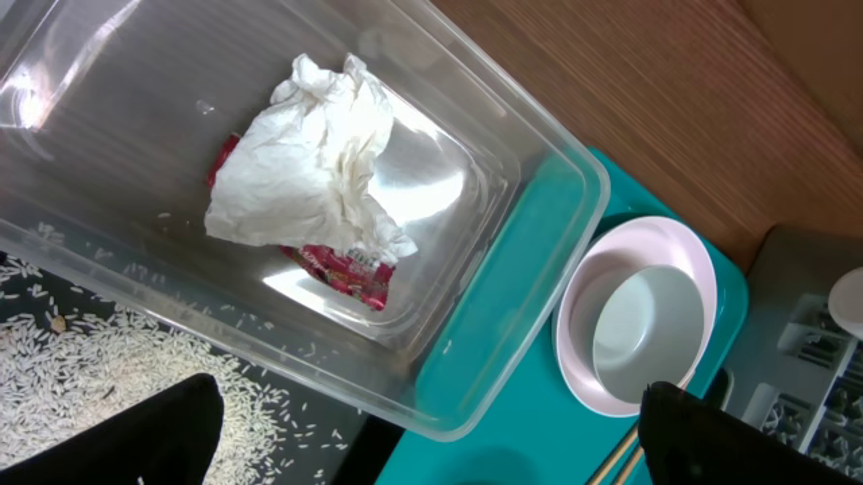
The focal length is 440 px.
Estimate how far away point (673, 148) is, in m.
0.41
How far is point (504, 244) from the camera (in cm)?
34.3
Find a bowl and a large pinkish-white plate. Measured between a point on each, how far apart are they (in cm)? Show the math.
Bowl: at (651, 317), depth: about 41.0 cm
Large pinkish-white plate: at (651, 241), depth: about 39.7 cm
Offset in the image plane: about 7.1 cm
Depth offset = 41.0 - 39.7 = 1.3 cm
Distance = sqrt(offset in the image plane^2 + depth offset^2) = sqrt(7.1^2 + 1.3^2) = 7.2 cm
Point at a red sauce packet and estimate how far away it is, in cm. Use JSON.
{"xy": [355, 275], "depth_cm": 28.1}
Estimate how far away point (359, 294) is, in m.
0.28
